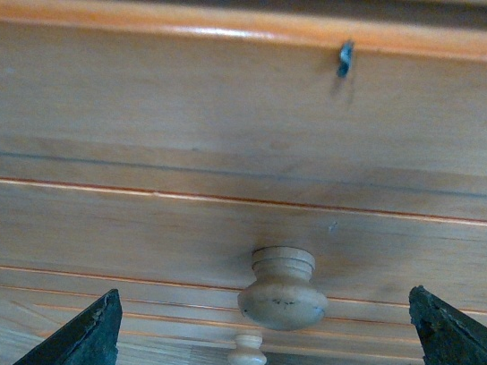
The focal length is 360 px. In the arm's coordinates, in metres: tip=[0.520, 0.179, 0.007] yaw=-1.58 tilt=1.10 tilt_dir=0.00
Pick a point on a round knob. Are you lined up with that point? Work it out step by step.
Round knob: pixel (246, 357)
Spot straight below the gripper: (258, 298)
Error right in the picture ≈ 0.002 m
Error up in the picture ≈ 0.015 m, after correcting for the viewing angle (in raw pixels, the point is below the landing spot)
Picture right, in the arm's axes = (cos(yaw), sin(yaw)) = (cos(-1.58), sin(-1.58)) = (-0.009, -1.000)
Picture up, in the arm's axes = (-sin(yaw), cos(yaw)) = (1.000, -0.009)
Move = error right × picture right + error up × picture up = 0.002 × (-0.009, -1.000) + 0.015 × (1.000, -0.009) = (0.015, -0.002) m
New position = tip + move = (0.520, 0.179) + (0.015, -0.002) = (0.535, 0.177) m
Distance to move = √(0.015² + (-0.002)²) = 0.015 m
Lined up (within 0.02 m)? 0.015 < 0.02, so yes
